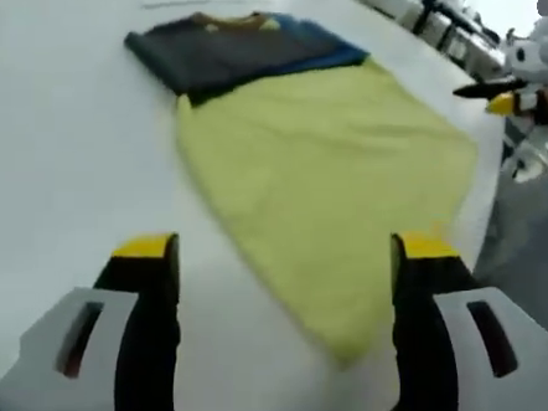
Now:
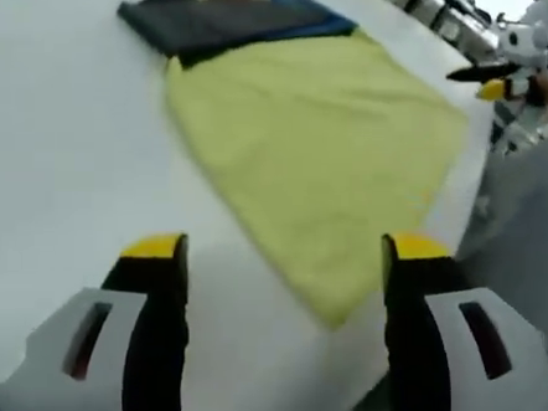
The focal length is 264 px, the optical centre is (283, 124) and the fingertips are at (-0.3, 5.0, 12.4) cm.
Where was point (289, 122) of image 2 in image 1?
[301, 163]
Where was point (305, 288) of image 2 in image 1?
[316, 330]
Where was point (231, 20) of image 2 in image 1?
[240, 53]
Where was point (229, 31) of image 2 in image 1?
[239, 65]
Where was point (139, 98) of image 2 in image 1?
[147, 138]
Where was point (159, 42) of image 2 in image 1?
[167, 77]
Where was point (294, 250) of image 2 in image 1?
[304, 293]
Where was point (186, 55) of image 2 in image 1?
[195, 92]
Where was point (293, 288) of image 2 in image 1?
[304, 332]
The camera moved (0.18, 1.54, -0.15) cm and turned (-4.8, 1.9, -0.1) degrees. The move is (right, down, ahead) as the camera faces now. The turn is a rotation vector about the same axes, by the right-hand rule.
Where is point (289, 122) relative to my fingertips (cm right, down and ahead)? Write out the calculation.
In image 1: (301, 163)
Lens distortion: small
With the camera's turn undone = (301, 163) rotated by (4.8, -1.9, 0.1) degrees = (292, 141)
Parallax in y = 141 - 122 = 19 px
Pixels from centre = 141 - 124 = 17 px
Depth = (focal length × move down - pixels from centre × move ahead) / parallax = (264 × 1.54 - 17 × (-0.15)) / 19 = (406.56 - (-2.55)) / 19 = 409.11 / 19 = 21.5 cm
Right of the camera = (x - centre x) × depth / focal length = (289 - 283) × 21.5 / 264 = 0.5 cm
Down from the camera = (y - centre y) × depth / focal length = (122 - 124) × 21.5 / 264 = -0.2 cm
Offset = (right, down, depth) - fingertips = (0.5, -0.2, 21.5) - (-0.3, 5.0, 12.4) = (0.8, -5.2, 9.1) cm
If I closed now, would that point be between the fingertips? no
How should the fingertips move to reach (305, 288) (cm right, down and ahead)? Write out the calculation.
In image 1: (316, 330)
Lens distortion: too large to triangulate
Estimated depth ≈ 13.5 cm
Right of the camera ≈ 1.3 cm
Down from the camera ≈ 9.7 cm
Offset = (right, down, depth) - fingertips = (1.3, 9.7, 13.5) - (-0.3, 5.0, 12.4) = (1.6, 4.7, 1.1) cm
If I closed now, would that point be between the fingertips? no
